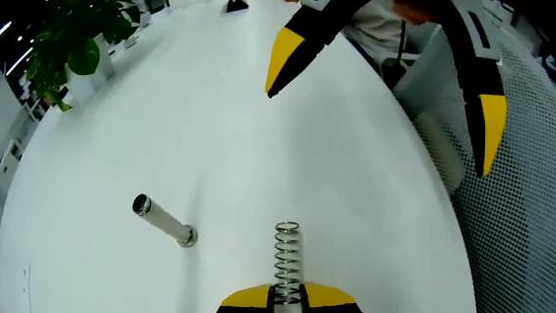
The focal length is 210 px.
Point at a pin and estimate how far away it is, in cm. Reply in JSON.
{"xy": [164, 221], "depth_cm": 11.0}
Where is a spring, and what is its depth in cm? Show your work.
Position in the image: (286, 259)
Opposite edges: (275, 263), (301, 263)
Size in the image = 301 - 275 = 26 px
Actual size: about 1.7 cm
Depth = focal length * actual size / size in the image = 210 * 1.7 / 26 = 13.7 cm
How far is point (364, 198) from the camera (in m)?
0.152
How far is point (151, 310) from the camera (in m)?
0.116
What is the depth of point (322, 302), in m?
0.081
